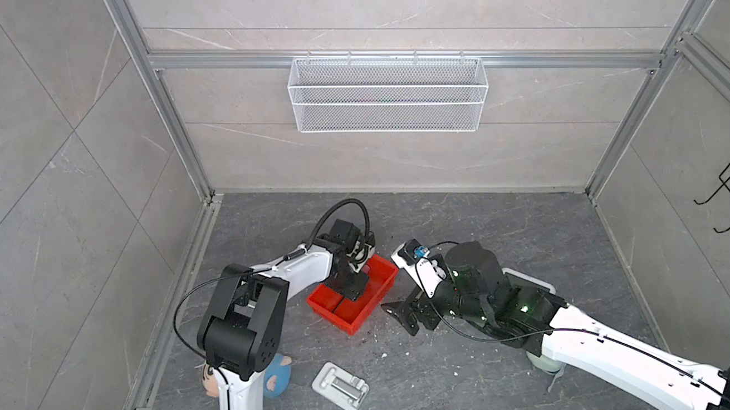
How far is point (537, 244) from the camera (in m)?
1.112
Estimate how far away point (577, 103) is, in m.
1.045
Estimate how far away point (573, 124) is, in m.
1.102
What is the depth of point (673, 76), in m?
0.953
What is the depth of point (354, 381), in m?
0.854
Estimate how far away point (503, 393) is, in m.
0.860
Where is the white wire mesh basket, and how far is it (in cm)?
(319, 98), 90.7 cm
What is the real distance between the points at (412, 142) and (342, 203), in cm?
40.6
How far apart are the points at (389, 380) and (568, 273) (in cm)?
54.2
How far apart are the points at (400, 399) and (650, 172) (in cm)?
84.5
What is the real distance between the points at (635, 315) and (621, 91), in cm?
55.7
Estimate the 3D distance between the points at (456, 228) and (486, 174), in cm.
21.3
